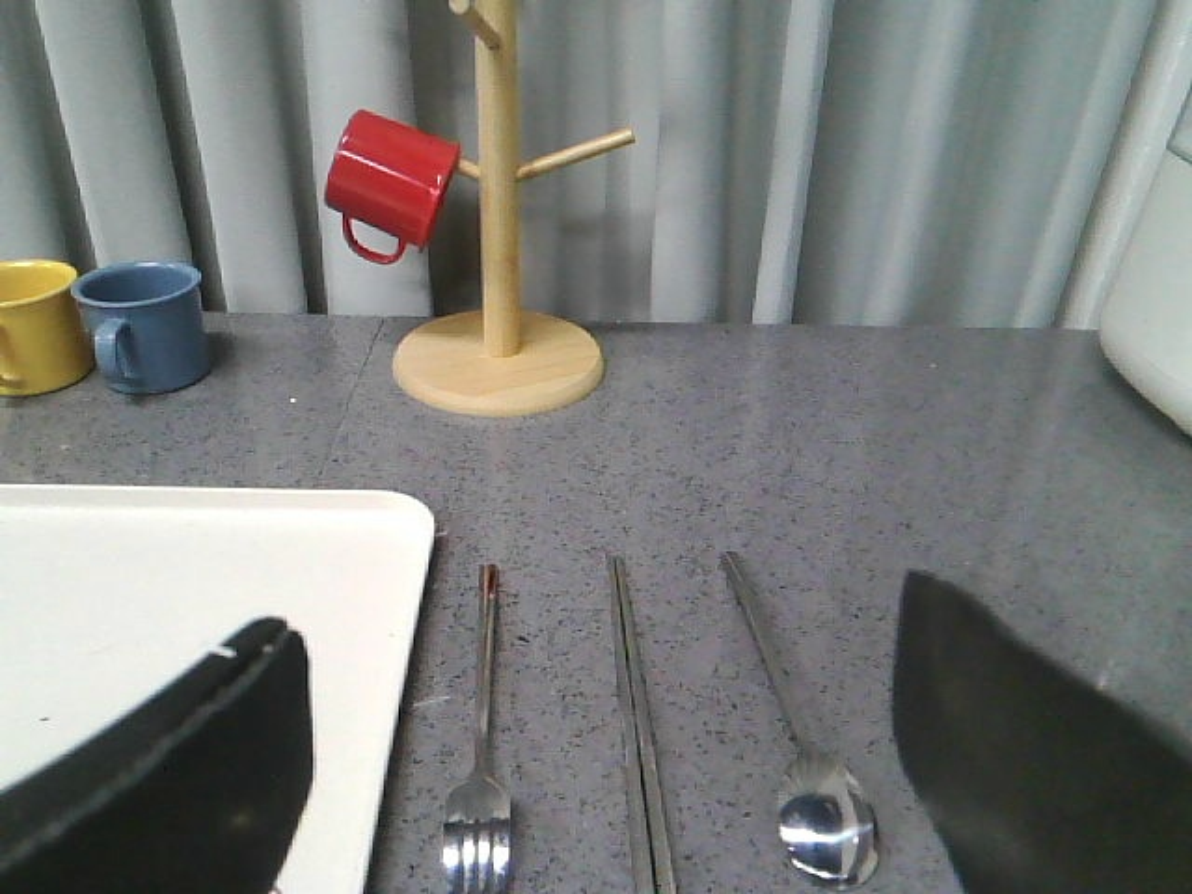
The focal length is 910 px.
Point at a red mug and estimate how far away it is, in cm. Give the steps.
Location: (392, 172)
Edges: (330, 171), (438, 210)
Apparent span = sqrt((438 - 330)^2 + (210 - 171)^2) = 115 px
True span ≈ 7.1 cm
Depth = focal length * true span / apparent span = 910 * 7.1 / 115 = 56.2 cm
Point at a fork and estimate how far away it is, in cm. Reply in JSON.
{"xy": [477, 824], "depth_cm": 33.7}
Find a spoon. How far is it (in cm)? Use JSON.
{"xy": [826, 814], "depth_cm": 34.9}
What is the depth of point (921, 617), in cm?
10.9
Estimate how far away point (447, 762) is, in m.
0.366
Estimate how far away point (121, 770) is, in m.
0.079
